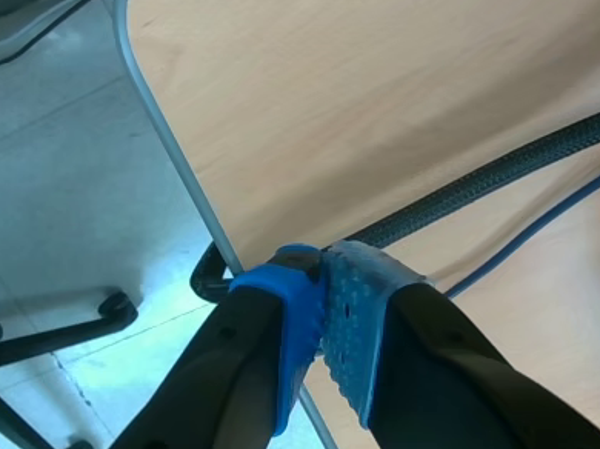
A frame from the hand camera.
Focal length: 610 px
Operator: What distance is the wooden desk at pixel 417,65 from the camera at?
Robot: ~30.7 cm
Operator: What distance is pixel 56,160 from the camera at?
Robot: ~111.9 cm
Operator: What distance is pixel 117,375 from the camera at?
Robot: ~131.0 cm
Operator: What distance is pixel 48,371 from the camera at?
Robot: ~129.9 cm
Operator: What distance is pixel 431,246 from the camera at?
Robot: ~34.6 cm
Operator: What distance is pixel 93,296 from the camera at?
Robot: ~122.9 cm
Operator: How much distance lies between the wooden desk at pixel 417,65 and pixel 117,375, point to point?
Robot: ~118.1 cm
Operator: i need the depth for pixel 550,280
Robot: ~35.7 cm
